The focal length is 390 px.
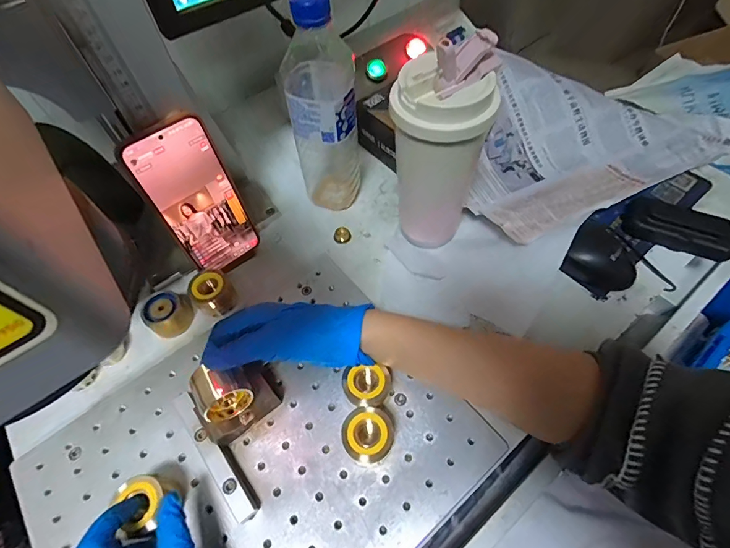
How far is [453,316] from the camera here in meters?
0.396

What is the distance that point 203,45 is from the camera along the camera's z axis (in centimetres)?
60.1

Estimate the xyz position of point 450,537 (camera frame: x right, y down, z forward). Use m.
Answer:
(0.077, 0.238, 0.349)

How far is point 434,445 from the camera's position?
0.330 m

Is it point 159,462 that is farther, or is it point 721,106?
point 721,106

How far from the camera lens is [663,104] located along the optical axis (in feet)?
2.339

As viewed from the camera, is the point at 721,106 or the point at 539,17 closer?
the point at 721,106

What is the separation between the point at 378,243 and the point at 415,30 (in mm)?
350

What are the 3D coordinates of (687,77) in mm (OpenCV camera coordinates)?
(609, -372, 729)

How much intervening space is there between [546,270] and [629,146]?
0.245m

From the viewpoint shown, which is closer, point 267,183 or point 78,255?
point 78,255

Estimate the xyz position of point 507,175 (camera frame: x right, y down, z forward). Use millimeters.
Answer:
(174, -121, 471)

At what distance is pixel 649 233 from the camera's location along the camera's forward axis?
428mm

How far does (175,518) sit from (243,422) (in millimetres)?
80

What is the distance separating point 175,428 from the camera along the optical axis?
0.346 metres

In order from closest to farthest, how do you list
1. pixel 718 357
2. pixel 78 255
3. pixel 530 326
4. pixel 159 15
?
pixel 78 255
pixel 159 15
pixel 530 326
pixel 718 357

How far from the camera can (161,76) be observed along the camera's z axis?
0.312 meters

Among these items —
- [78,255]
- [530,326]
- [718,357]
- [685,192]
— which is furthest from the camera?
[718,357]

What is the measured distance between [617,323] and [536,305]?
0.269 ft

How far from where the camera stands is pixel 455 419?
1.115ft

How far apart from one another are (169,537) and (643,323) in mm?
495

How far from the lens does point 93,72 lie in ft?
0.904

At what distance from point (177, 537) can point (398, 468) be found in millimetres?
168
